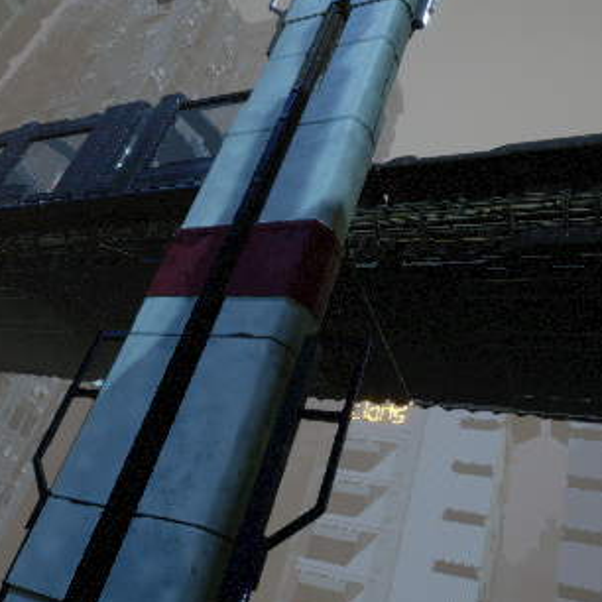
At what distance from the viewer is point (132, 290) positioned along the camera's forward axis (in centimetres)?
1161

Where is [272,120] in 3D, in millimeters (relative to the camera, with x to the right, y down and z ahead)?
(-419, -2415, 8878)

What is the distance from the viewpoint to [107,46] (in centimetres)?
7199

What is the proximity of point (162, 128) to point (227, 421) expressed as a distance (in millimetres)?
8208

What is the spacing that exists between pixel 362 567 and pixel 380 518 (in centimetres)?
618

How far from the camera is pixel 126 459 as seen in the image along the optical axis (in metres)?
5.85

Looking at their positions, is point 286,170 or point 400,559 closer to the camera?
point 286,170

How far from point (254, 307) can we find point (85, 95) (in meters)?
66.4

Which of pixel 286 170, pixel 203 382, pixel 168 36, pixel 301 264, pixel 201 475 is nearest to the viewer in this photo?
pixel 201 475

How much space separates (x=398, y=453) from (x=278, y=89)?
242ft

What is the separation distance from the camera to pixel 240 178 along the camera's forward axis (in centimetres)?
831

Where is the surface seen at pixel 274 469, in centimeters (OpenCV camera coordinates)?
(-26, 158, 572)

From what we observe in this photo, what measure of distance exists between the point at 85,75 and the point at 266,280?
70.5m

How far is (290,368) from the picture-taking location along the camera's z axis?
6400mm

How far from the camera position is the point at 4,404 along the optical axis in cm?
5144

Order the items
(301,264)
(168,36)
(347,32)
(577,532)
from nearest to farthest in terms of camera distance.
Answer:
(301,264) → (347,32) → (577,532) → (168,36)

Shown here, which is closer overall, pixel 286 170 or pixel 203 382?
pixel 203 382

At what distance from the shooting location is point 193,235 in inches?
310

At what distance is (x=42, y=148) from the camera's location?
57.9 metres

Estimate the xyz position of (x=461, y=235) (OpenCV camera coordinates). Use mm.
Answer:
(2068, -819, 8471)

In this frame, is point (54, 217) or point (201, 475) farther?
point (54, 217)

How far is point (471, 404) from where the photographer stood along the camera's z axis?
1164 cm

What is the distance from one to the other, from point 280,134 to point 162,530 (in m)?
5.20
